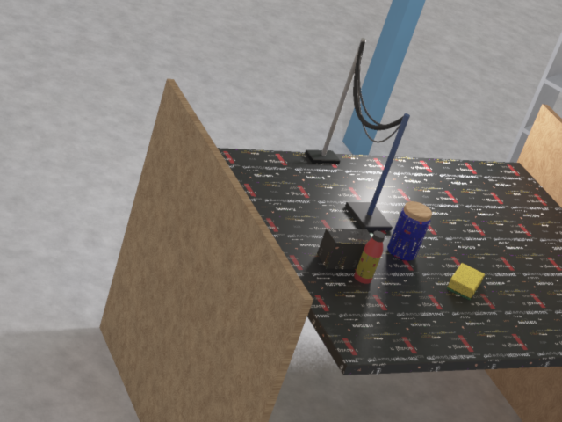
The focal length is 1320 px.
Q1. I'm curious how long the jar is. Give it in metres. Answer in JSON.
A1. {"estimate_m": 0.15}

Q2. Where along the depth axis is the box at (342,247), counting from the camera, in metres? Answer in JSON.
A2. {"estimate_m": 3.25}

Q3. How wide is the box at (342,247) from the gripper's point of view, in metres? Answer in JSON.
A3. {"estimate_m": 0.11}

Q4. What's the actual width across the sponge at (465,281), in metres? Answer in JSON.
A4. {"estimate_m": 0.07}

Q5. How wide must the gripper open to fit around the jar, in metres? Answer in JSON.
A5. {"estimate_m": 0.08}

